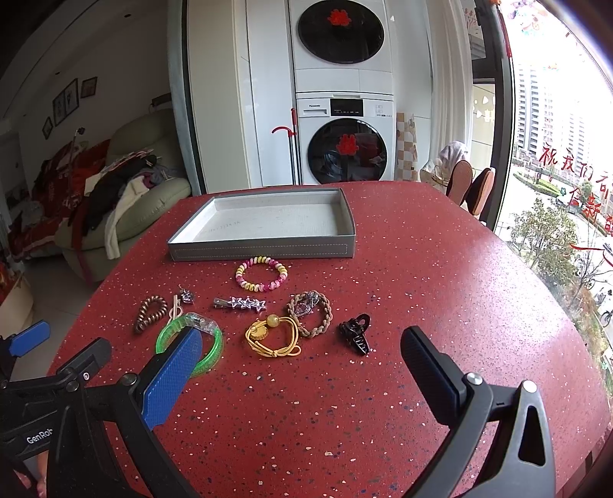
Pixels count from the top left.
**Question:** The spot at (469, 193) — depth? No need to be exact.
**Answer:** 84 centimetres.

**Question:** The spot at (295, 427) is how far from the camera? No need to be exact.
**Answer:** 15 centimetres.

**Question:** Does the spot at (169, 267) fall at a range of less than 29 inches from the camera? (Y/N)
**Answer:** Y.

